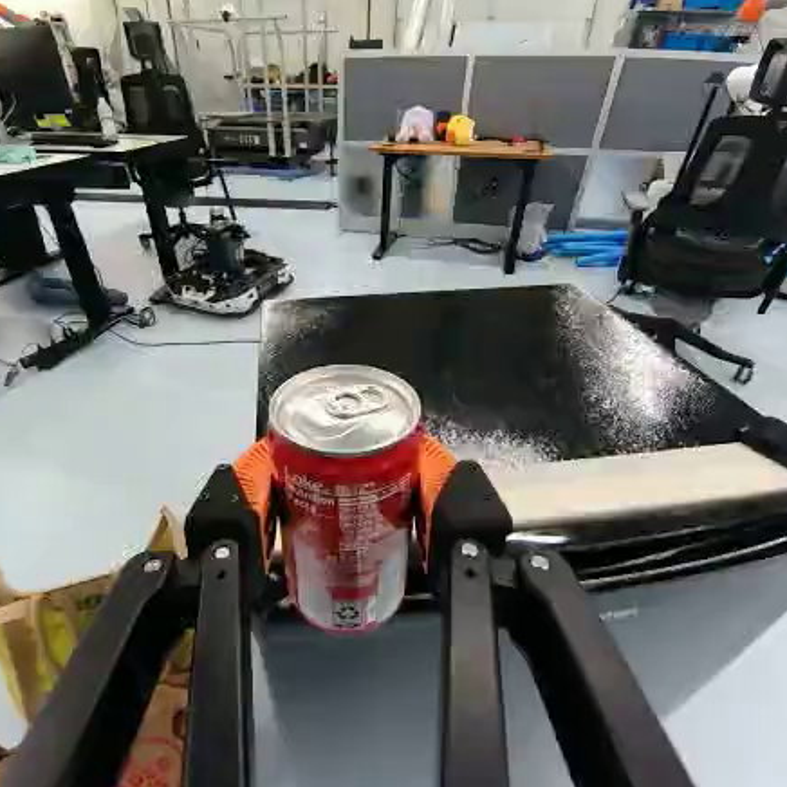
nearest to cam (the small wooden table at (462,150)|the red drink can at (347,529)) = red drink can
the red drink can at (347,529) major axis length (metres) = 0.12
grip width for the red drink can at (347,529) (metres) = 0.05
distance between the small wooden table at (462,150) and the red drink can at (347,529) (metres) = 2.71
